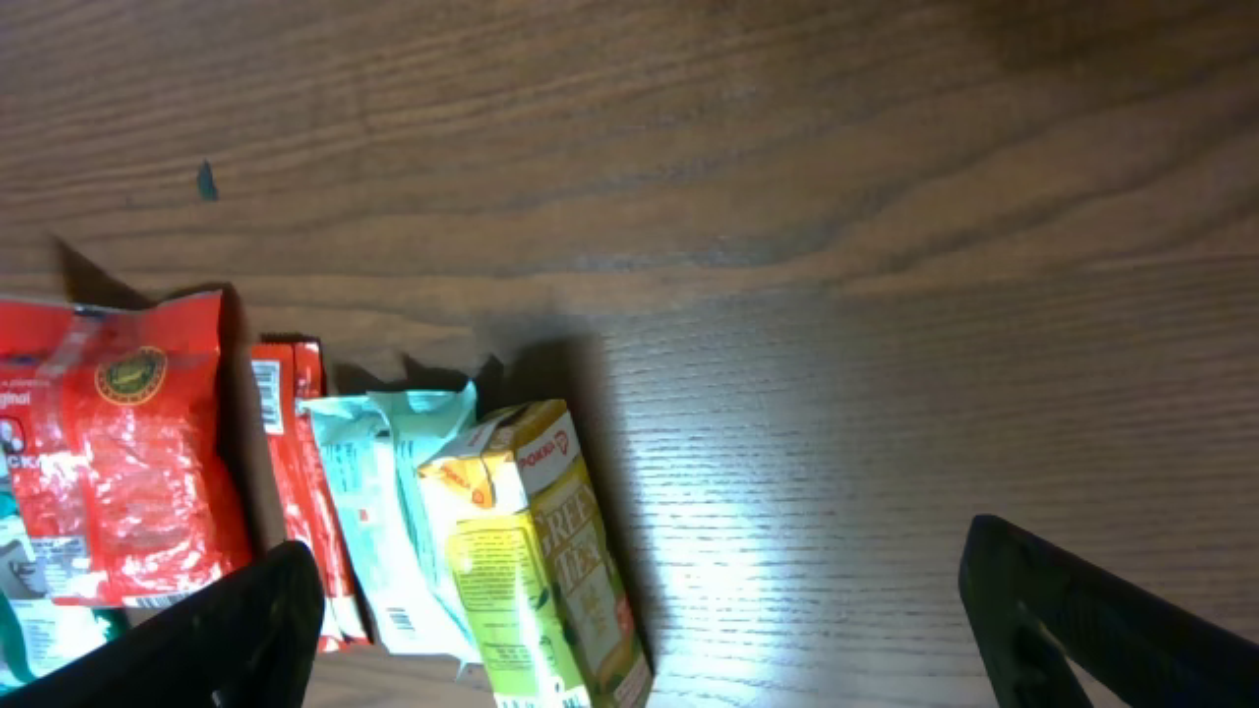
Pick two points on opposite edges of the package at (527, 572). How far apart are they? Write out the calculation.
Actual span ≈ 5.9 cm
Edges: (459, 594), (607, 548)
Span in the image = √((607 − 459)² + (594 − 548)²) = 155 px
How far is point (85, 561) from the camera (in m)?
0.284
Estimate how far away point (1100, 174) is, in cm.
19.1
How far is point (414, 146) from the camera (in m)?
0.247
